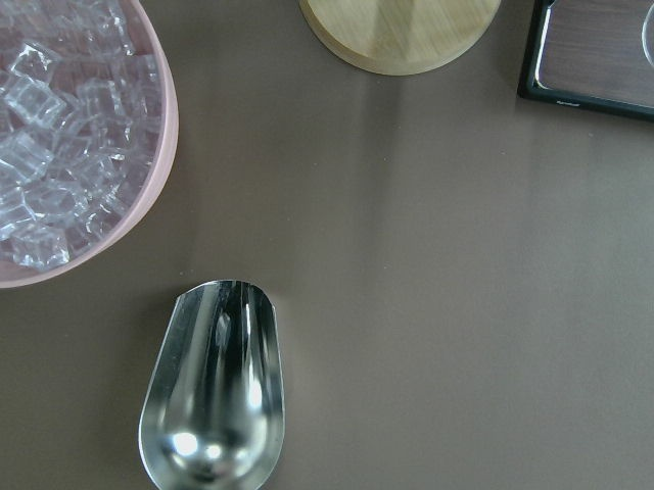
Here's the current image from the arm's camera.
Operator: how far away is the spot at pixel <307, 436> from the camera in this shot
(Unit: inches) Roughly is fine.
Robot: It's 14 in away.
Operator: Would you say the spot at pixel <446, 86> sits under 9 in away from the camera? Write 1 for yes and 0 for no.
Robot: 0
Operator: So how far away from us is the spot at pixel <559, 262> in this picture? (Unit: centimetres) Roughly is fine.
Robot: Depth: 35 cm.
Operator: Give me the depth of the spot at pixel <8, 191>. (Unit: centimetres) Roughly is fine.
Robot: I'd say 29 cm.
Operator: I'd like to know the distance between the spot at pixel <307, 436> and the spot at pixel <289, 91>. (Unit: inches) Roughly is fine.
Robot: About 10 in, straight-line.
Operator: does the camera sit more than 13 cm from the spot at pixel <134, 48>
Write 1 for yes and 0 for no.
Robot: 1
